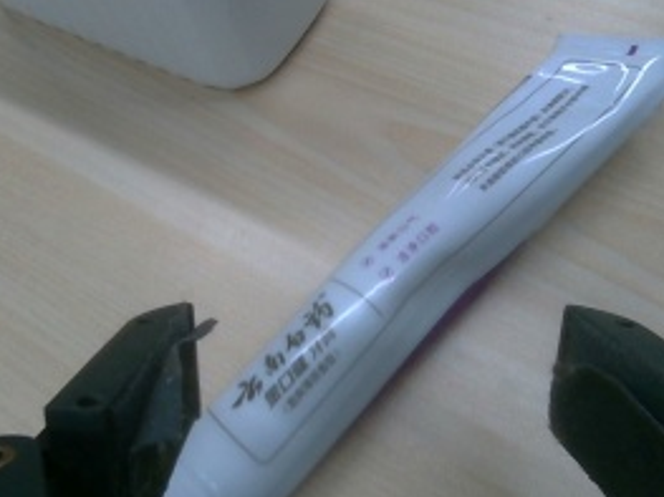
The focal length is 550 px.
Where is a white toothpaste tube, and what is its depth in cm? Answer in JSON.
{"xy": [263, 432], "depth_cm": 12.8}
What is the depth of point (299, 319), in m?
0.14
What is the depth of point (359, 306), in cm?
13.3
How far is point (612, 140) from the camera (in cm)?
14.8
